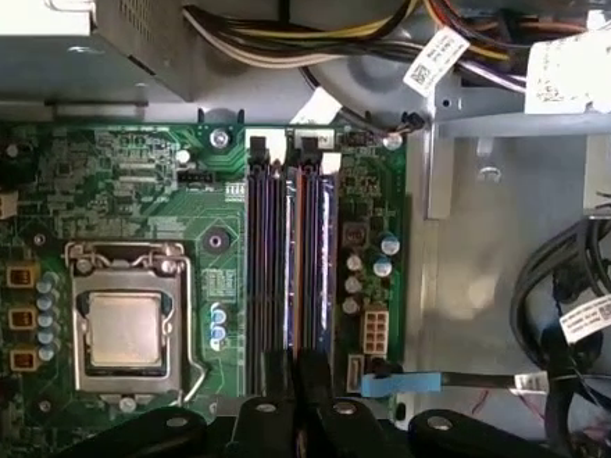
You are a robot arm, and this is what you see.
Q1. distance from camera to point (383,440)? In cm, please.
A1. approximately 10.3 cm

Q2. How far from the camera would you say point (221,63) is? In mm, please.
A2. approximately 229 mm

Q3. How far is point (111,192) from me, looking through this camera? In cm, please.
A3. approximately 22.4 cm

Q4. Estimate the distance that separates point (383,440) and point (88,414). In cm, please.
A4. approximately 17.9 cm

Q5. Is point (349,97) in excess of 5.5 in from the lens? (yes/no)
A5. yes

